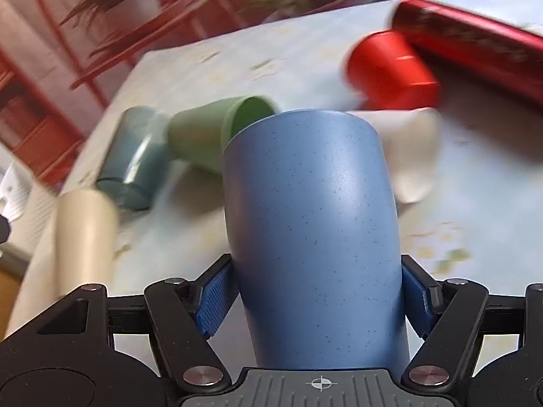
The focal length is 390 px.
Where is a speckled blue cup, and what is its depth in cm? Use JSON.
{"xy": [314, 226], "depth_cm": 10.8}
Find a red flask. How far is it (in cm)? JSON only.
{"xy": [499, 54], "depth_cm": 26.4}
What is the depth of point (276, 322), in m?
0.11
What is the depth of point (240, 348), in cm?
25.1
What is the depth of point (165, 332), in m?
0.07
